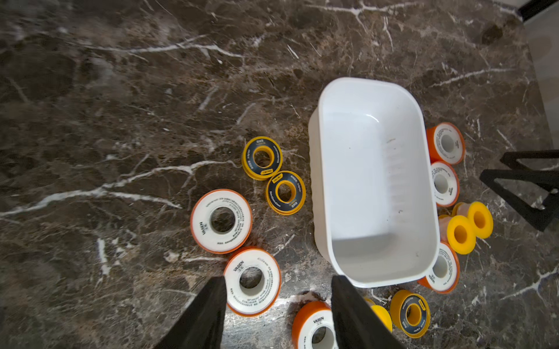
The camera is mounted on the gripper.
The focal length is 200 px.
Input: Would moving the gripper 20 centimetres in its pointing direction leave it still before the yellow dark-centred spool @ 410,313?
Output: No
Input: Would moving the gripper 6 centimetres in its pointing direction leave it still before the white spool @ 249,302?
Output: Yes
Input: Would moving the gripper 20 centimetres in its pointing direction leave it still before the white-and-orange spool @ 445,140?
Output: Yes
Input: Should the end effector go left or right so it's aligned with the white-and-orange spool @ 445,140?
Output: Right
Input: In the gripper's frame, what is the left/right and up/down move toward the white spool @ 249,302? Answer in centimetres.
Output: 3 centimetres left and 14 centimetres down
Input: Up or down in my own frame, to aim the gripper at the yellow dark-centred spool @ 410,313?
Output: Down
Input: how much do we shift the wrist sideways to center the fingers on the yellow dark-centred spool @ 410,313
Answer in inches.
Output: 8 inches right
